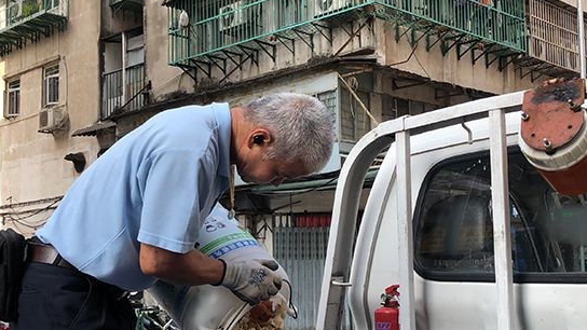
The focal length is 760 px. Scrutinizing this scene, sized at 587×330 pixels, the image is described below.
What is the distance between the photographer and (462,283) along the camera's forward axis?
2.51 meters

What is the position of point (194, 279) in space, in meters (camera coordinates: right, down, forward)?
(-0.24, 0.28, 1.86)

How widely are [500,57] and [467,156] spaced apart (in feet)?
35.8

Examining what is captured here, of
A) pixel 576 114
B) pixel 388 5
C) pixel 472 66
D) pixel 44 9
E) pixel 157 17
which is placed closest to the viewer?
pixel 576 114

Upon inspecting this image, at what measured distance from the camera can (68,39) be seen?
17470 millimetres

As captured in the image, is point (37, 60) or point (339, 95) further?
point (37, 60)

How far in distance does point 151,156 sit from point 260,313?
1.92ft

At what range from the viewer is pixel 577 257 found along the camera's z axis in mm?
2250

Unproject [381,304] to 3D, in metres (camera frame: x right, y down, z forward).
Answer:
(0.34, 0.54, 2.92)

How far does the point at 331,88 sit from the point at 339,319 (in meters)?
8.15

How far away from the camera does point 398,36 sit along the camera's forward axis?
11.3 meters

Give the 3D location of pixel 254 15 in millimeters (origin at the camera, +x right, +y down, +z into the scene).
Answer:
(-626, -2385, 12292)

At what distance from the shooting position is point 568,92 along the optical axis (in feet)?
6.95

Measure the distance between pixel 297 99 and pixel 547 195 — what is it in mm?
940

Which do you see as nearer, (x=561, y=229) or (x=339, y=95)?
(x=561, y=229)

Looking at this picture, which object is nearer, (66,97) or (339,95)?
(339,95)

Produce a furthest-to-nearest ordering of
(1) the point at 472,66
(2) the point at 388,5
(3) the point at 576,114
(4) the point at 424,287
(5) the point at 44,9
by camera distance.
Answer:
(5) the point at 44,9
(1) the point at 472,66
(2) the point at 388,5
(4) the point at 424,287
(3) the point at 576,114

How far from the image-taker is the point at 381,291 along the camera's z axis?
2.94 m

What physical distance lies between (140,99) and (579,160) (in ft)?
44.9

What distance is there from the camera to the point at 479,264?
2501 mm

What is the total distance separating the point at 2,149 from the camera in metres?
19.5

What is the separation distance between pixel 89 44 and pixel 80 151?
2318 mm

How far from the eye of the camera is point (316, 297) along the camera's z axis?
1127 cm
